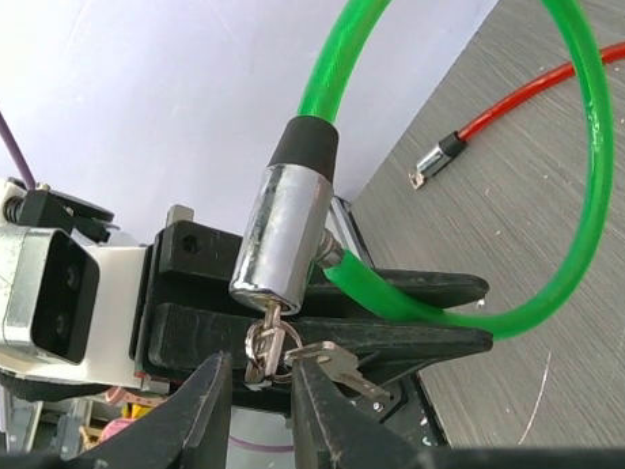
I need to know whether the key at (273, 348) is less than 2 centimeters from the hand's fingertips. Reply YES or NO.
YES.

